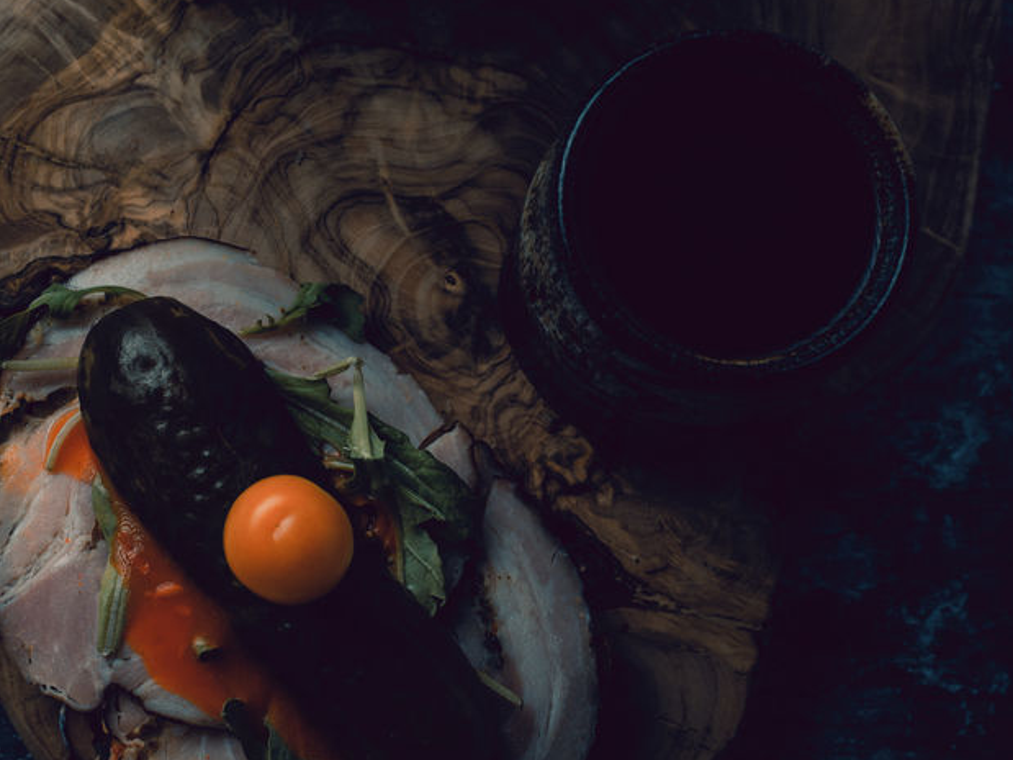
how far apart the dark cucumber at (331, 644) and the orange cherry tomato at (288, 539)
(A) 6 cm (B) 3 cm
B
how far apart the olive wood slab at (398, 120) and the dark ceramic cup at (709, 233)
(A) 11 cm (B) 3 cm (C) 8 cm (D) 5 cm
C
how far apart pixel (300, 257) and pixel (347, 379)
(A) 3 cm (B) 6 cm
A
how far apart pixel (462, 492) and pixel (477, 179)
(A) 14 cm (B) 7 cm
B
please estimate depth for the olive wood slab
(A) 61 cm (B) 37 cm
B
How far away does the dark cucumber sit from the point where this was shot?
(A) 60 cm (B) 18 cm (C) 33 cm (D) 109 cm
C
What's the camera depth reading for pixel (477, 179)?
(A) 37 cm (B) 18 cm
A
